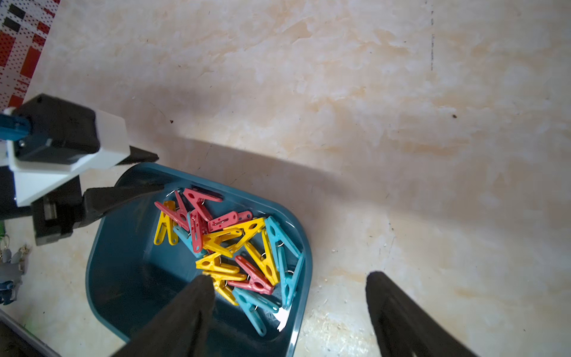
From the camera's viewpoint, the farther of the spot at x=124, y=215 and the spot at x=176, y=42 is the spot at x=176, y=42.
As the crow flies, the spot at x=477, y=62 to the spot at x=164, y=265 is 17.4 inches.
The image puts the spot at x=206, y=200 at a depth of 10.7 inches.
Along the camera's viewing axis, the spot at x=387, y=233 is 8.3 inches out.
